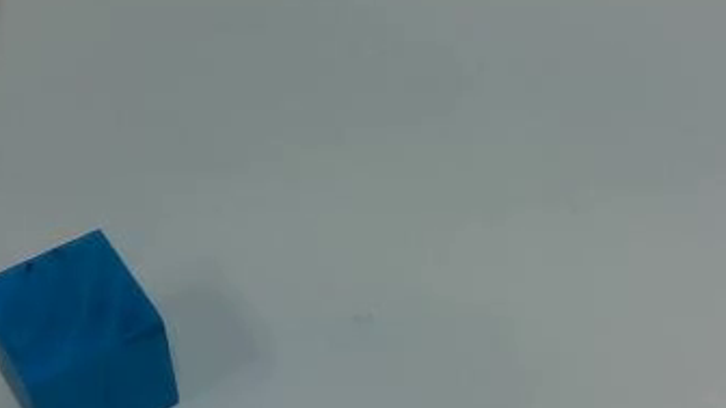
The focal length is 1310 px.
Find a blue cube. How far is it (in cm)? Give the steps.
Location: (74, 346)
Opposite edges: (7, 379), (154, 305)
Apparent size = sqrt((154 - 7)^2 + (379 - 305)^2) = 165 px
Actual size: about 5.2 cm
Distance = focal length * actual size / apparent size = 1310 * 5.2 / 165 = 41.3 cm
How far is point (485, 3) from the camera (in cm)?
60.2
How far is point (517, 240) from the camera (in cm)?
51.0
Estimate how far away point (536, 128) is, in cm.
54.9
